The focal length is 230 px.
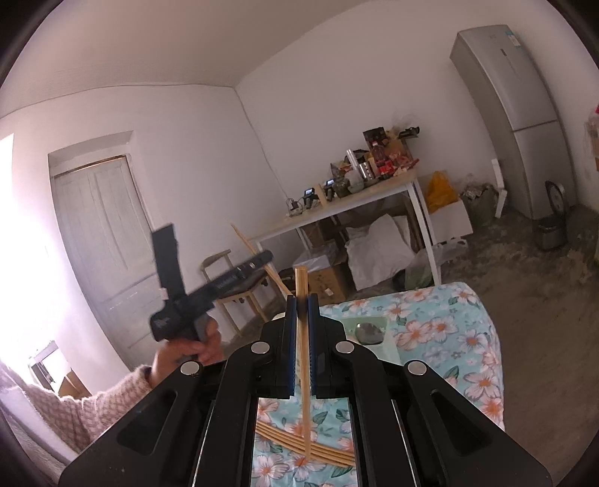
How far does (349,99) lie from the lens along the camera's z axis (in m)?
1.95

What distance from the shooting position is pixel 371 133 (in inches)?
68.15

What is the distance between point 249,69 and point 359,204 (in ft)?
8.30

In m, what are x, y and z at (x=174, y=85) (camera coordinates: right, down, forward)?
(-1.477, -1.807, 1.802)

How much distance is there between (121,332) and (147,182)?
1235 mm

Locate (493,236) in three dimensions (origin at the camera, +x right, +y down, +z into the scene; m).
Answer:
(1.458, -0.075, 1.349)

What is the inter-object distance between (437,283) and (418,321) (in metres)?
0.85

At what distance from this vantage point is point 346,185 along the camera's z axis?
1474 millimetres

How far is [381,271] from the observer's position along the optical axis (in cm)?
166.0

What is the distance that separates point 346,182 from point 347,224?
84.8 centimetres

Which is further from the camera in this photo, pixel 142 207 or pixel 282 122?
pixel 282 122

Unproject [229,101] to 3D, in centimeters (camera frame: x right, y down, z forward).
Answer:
(-98.0, -186.0, 240.7)

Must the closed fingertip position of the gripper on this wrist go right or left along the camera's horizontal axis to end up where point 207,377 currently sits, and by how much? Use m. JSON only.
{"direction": "left", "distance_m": 0.035}

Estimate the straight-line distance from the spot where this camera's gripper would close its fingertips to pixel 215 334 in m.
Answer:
0.15

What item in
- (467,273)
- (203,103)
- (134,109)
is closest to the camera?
(467,273)

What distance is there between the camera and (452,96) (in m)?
1.47

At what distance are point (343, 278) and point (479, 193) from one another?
1.38 metres

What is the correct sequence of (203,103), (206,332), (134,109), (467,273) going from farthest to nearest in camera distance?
(203,103), (134,109), (467,273), (206,332)

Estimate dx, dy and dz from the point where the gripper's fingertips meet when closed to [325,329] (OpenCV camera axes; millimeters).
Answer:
(7, -1, -37)

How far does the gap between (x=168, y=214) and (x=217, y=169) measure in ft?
2.42

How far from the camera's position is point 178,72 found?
1652mm

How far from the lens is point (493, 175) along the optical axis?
153.1cm

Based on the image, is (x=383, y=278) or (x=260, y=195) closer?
(x=383, y=278)

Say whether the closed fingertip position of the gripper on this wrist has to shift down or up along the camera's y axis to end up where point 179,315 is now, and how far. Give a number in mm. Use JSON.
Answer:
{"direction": "down", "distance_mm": 29}

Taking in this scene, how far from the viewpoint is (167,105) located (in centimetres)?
173.2

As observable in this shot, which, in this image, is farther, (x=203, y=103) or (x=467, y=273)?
(x=203, y=103)

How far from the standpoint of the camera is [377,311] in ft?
1.63
